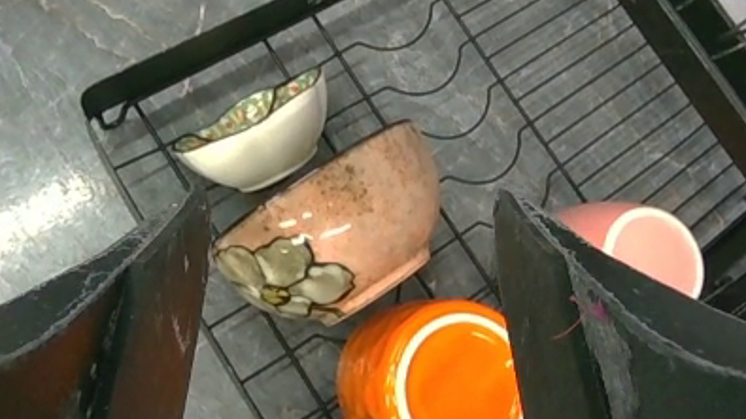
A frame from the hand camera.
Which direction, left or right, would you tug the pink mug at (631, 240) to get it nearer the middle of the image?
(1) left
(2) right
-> 1
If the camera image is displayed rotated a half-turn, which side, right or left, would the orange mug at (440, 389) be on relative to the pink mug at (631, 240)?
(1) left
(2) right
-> 2
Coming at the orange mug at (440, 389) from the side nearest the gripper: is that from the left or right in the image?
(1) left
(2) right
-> 1
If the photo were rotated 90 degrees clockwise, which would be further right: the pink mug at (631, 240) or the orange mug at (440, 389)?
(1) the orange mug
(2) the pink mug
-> 2
